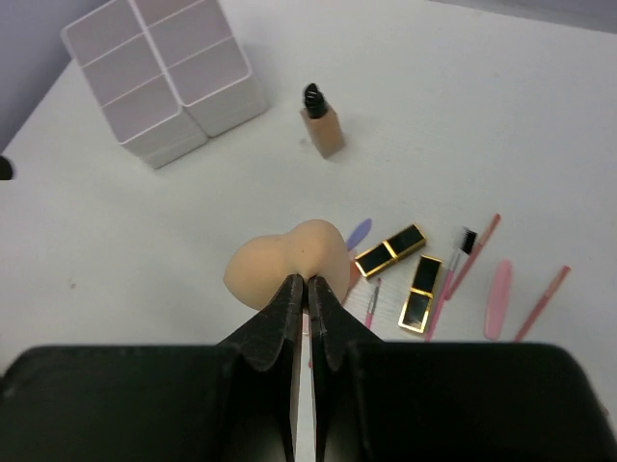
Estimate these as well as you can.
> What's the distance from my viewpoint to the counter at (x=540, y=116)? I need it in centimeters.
41.8 centimeters
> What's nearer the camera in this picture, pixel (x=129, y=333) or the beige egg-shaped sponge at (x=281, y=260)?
The beige egg-shaped sponge at (x=281, y=260)
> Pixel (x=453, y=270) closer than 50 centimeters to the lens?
Yes
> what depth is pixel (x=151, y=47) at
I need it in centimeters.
45.3 centimeters
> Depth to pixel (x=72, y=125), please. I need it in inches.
23.5 inches
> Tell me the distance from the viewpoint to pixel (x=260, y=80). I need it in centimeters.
53.3 centimeters
